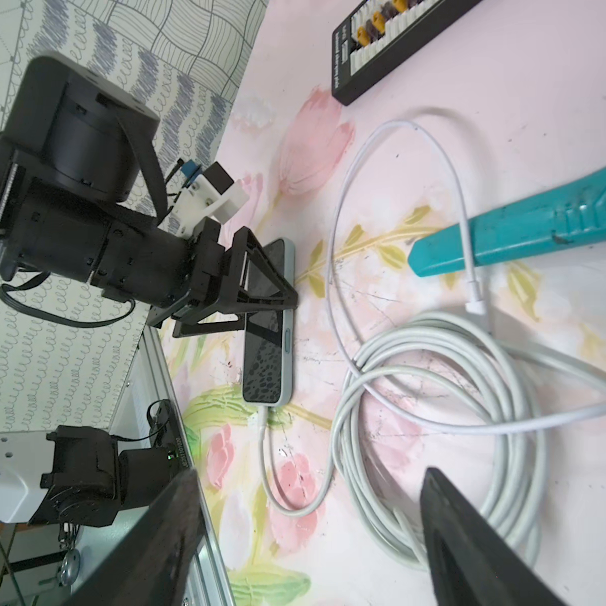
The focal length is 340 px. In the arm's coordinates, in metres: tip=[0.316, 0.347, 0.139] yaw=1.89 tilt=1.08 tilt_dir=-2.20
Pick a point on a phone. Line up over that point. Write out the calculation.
Phone: pixel (268, 361)
Where the gripper would land: (485, 461)
Gap right in the image ≈ -0.180 m
Gap up in the image ≈ 0.066 m
Image right, in the arm's axes = (cos(yaw), sin(yaw)) = (cos(1.89), sin(1.89)) = (-0.314, 0.949)
Image up, in the arm's axes = (-sin(yaw), cos(yaw)) = (-0.949, -0.314)
Move = gap right × image right + gap up × image up = -0.180 × (-0.314, 0.949) + 0.066 × (-0.949, -0.314) = (-0.006, -0.192) m
New position = tip + move = (0.316, 0.347) + (-0.006, -0.192) = (0.310, 0.155) m
Distance to move = √((-0.006)² + (-0.192)²) = 0.192 m
Lined up before moving (within 0.02 m)? 0.192 ≥ 0.02, so no
